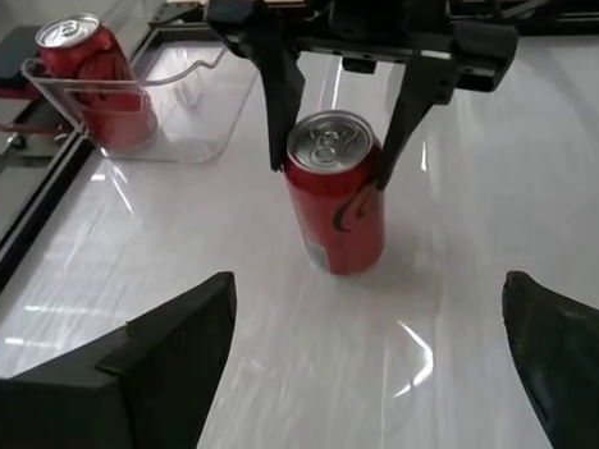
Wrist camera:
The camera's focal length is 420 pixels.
Q: How much jaw opening does the can seen at <334, 147> require, in mm? Tell me briefly.
A: Just about 56 mm.
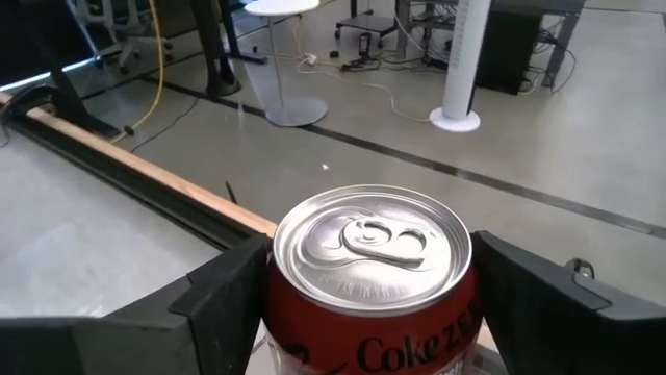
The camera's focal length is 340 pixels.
Q: How much jaw opening does the lid require, in mm? Tell me briefly.
A: Just about 49 mm.
